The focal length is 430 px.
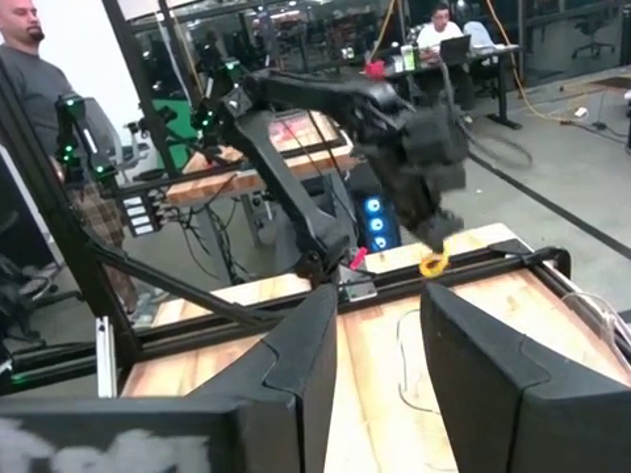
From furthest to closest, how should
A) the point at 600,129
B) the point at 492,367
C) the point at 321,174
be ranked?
the point at 600,129 → the point at 321,174 → the point at 492,367

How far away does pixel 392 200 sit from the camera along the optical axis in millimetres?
584

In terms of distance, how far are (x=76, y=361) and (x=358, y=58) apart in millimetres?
4199

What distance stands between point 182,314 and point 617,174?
325.5 centimetres

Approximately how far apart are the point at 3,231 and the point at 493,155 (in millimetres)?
3730

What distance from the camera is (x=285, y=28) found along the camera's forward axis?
4.205 meters

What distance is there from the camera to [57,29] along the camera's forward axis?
260.1 centimetres

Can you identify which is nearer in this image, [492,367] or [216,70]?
[492,367]

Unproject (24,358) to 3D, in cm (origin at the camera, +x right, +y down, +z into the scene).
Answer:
(-53.4, 22.4, 82.3)

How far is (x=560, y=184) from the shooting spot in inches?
117.10

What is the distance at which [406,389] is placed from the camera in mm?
577

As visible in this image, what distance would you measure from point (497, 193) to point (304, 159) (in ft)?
6.472

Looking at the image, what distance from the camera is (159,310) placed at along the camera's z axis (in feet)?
2.945

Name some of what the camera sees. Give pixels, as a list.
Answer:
- person (34,79)

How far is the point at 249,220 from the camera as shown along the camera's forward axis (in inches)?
112.74

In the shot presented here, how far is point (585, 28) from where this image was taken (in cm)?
467.7

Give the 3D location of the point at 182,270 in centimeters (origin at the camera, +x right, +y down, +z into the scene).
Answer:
(-63.6, 16.1, 210.8)

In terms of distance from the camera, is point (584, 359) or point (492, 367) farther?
point (584, 359)
